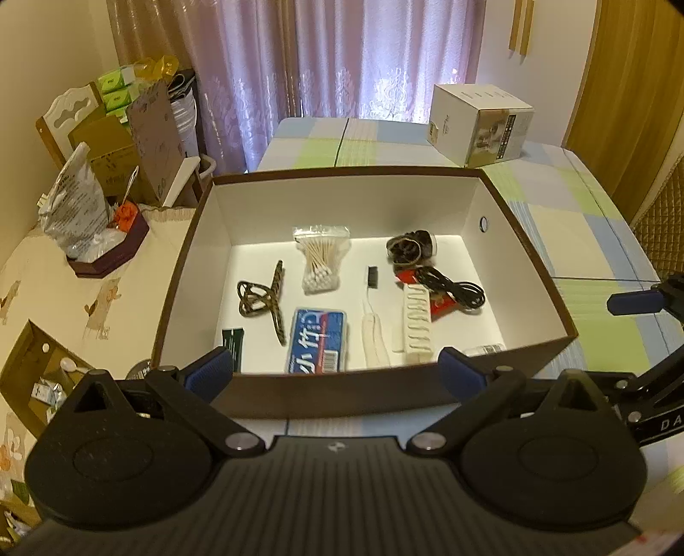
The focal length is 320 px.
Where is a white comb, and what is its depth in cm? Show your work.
Position in the image: (417, 323)
Edge pixels: (402, 325), (431, 323)
Apparent size = √((431 − 402)² + (325 − 323)²) = 29 px
Actual size ≈ 3.0 cm
Distance = focal length × actual size / apparent size = 320 × 3.0 / 29 = 33.1 cm
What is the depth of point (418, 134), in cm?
66.3
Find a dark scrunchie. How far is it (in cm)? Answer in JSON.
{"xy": [411, 248], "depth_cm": 38.3}
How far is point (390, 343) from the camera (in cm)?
34.4
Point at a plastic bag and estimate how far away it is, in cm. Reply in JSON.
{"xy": [75, 205], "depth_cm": 74.2}
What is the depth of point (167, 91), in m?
1.049
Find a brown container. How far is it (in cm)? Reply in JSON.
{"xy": [342, 396], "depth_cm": 23.7}
